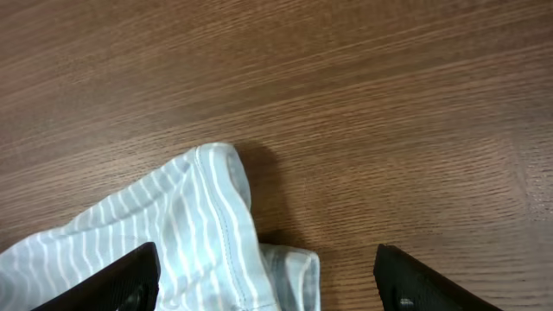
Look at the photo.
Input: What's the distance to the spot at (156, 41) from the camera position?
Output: Looking through the camera, the spot at (156, 41) is about 20.5 cm away.
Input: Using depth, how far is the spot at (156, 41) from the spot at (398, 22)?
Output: From the spot at (156, 41) to the spot at (398, 22) it is 16.6 cm.
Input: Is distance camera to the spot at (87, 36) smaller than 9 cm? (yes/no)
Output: no
